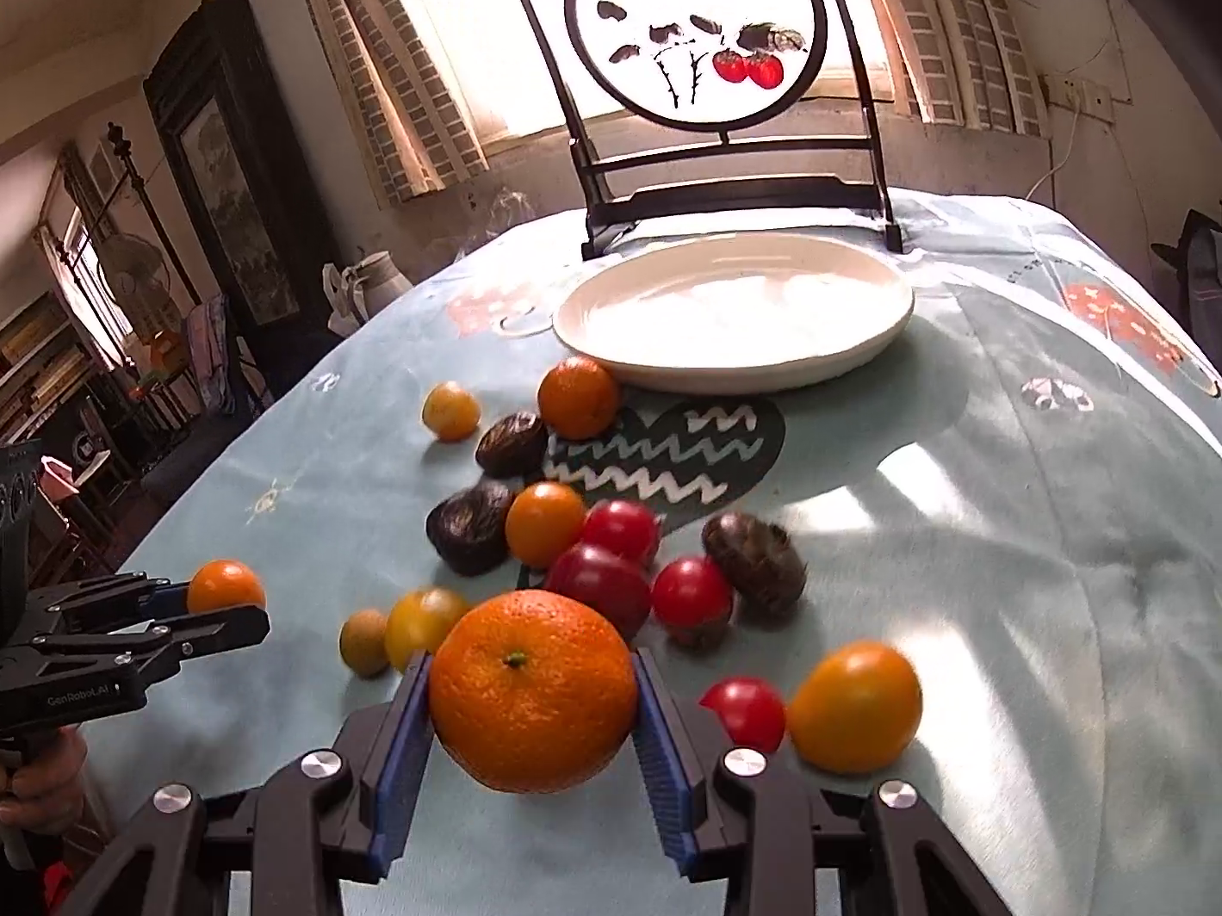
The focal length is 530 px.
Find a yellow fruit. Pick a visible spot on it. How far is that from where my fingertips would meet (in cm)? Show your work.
Where the fingertips would meet: at (541, 675), depth ≈ 12.9 cm
Yellow fruit: at (424, 614), depth ≈ 19.4 cm
Forward = object depth − fingertip depth = 19.4 − 12.9 = 6.5 cm
Right of the fingertips ≈ -4.3 cm
Down from the fingertips ≈ -0.5 cm
Straight-line distance = √(forward² + right² + down²) = √(6.5² + (-4.3)² + (-0.5)²) = 7.8 cm
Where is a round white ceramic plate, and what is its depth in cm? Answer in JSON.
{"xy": [746, 311], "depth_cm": 34.4}
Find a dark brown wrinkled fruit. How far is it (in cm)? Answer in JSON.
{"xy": [468, 521], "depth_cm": 24.7}
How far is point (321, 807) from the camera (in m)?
0.064
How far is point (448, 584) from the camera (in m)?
0.252
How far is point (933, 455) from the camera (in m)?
0.197
